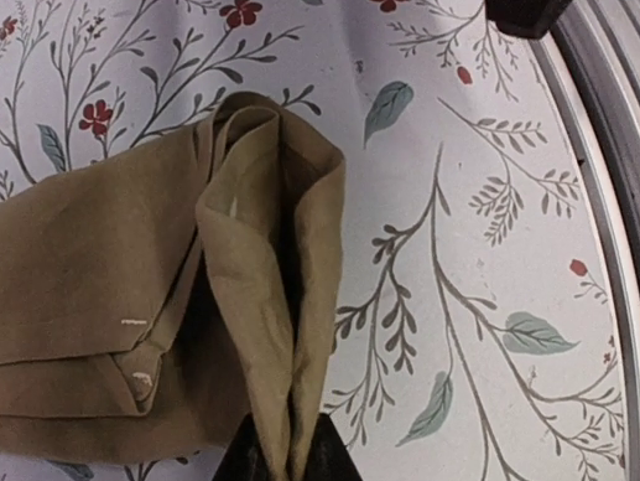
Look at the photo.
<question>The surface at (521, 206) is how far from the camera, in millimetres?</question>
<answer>145 millimetres</answer>
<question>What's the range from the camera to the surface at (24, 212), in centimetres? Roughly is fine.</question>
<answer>13 centimetres</answer>
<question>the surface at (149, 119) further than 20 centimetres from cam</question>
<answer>no</answer>
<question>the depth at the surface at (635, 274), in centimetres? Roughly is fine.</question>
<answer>16 centimetres</answer>
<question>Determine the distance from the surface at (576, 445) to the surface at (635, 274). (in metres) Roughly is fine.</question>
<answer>0.08 metres</answer>
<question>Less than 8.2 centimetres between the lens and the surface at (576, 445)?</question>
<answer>no</answer>
